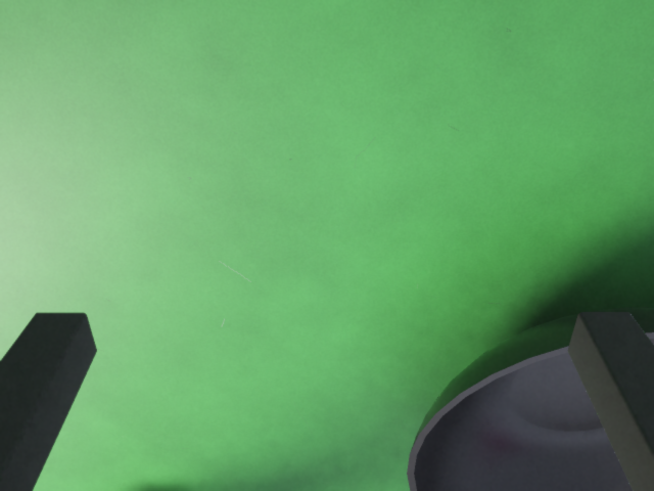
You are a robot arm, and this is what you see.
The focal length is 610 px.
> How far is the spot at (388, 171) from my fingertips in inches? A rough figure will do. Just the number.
4
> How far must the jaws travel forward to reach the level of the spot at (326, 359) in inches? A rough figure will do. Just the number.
5
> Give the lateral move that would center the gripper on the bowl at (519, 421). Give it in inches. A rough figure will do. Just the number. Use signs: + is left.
-4
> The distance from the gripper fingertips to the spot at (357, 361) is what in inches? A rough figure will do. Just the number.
7
